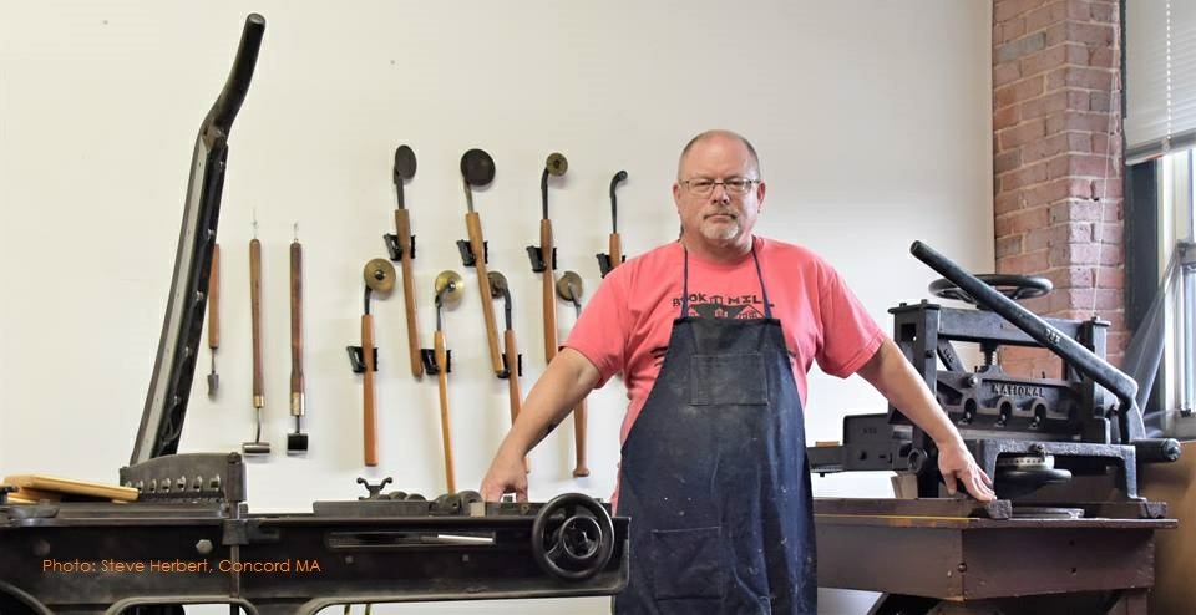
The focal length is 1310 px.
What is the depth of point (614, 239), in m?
4.109
